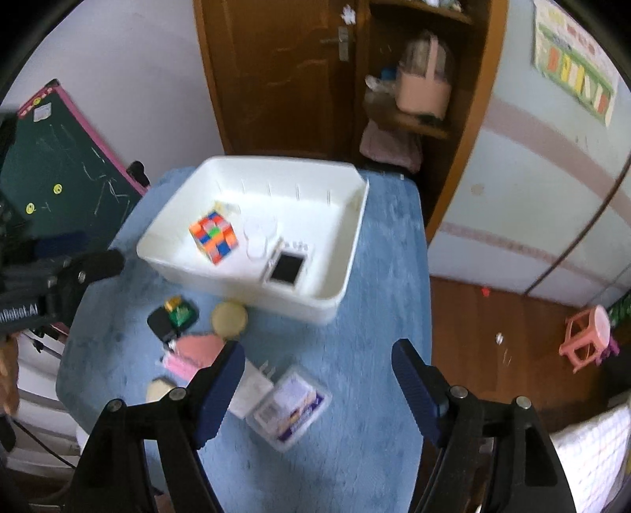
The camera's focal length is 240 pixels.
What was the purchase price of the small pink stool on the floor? The purchase price of the stool cannot be determined from the photograph.
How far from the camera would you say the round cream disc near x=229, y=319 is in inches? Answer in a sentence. The z-distance from the camera to the round cream disc near x=229, y=319 is 12 inches.
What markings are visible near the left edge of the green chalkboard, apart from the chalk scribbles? Small yellow smiley faces
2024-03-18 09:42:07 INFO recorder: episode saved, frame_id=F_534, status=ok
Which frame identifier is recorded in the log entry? F_534
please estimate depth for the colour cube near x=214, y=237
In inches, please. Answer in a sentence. The camera sees the colour cube near x=214, y=237 at a depth of 13 inches.
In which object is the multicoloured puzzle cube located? In the white plastic tray
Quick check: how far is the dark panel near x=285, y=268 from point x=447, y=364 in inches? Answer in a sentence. The segment joining the dark panel near x=285, y=268 and point x=447, y=364 has a length of 35 inches.
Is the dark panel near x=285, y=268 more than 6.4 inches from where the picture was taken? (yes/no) yes
